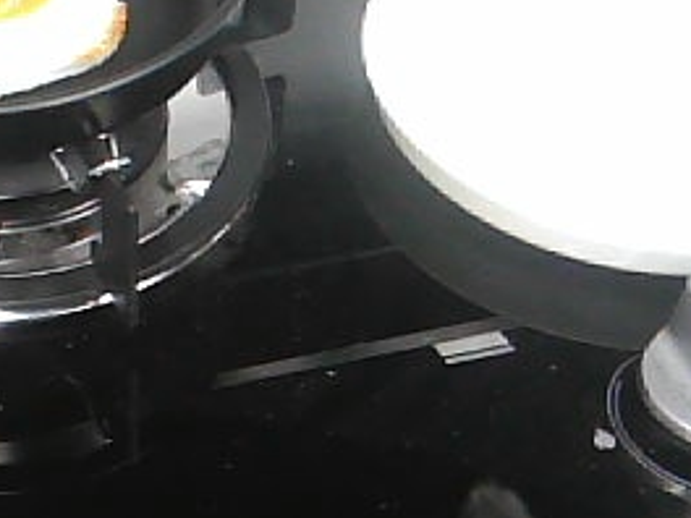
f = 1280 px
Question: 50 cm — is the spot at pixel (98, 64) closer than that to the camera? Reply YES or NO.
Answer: YES.

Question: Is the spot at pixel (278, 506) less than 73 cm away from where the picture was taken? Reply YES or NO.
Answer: YES.

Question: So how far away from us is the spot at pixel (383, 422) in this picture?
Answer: About 36.3 cm.

